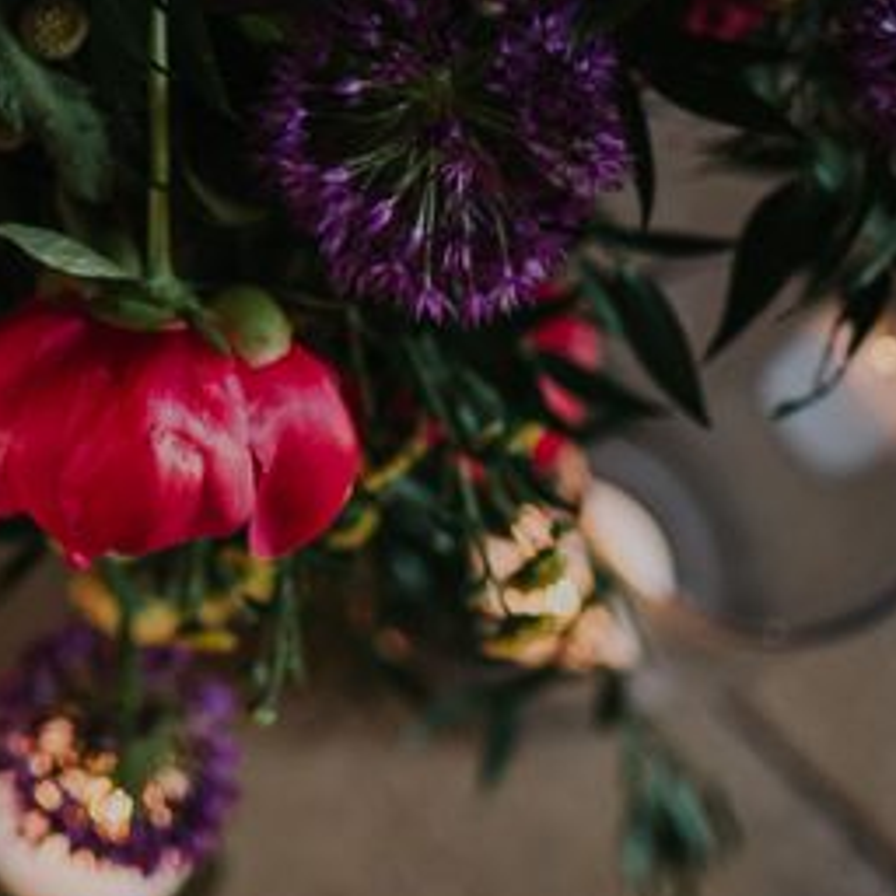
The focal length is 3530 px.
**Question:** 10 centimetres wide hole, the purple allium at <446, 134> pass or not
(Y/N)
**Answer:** Y

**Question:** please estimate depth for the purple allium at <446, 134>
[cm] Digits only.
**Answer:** 70.7

